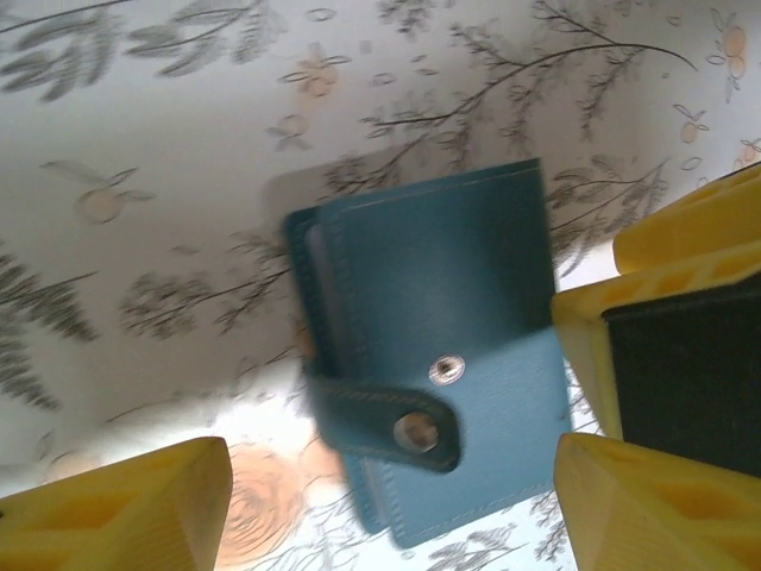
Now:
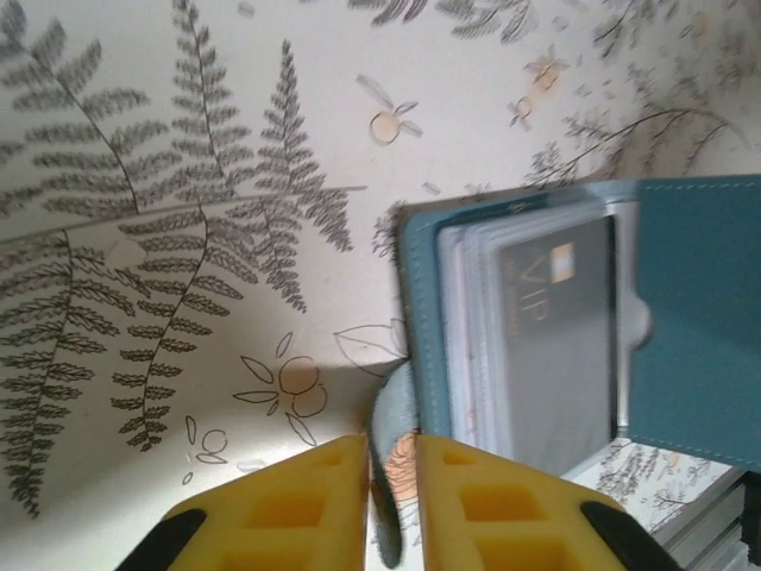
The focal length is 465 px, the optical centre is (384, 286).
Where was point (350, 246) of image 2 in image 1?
[95, 335]
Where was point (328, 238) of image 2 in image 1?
[64, 334]
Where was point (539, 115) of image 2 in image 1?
[320, 128]
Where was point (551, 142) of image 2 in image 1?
[347, 152]
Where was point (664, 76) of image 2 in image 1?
[515, 23]
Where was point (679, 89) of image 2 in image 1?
[547, 30]
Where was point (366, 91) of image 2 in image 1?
[63, 174]
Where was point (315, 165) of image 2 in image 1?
[23, 268]
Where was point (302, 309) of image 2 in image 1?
[56, 407]
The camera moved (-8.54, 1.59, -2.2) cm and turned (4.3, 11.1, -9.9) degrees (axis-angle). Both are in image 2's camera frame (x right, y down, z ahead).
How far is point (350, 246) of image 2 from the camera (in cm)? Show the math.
Same point in image 1: (95, 335)
Lens distortion: small
Corrected for the turn = (95, 335) rotated by (-4.3, -11.1, 9.9) degrees = (-60, 313)
Disparity in x = -60 − 350 = -410 px
Pixels from centre = -60 − 384 = -444 px
Depth = (focal length × move right − pixels from centre × move ahead) / disparity = (465 × (-8.54) − (-444) × (-2.2)) / (-410) = (-3971.1 − 976.8) / (-410) = -4947.9 / (-410) = 12.1 cm
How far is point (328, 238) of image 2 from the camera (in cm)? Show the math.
Same point in image 1: (64, 334)
Lens distortion: small
Corrected for the turn = (64, 334) rotated by (-4.3, -11.1, 9.9) degrees = (-102, 306)
Disparity in x = -102 − 328 = -430 px
Pixels from centre = -102 − 384 = -486 px
Depth = (focal length × move right − pixels from centre × move ahead) / disparity = (465 × (-8.54) − (-486) × (-2.2)) / (-430) = (-3971.1 − 1069.2) / (-430) = -5040.3 / (-430) = 11.7 cm
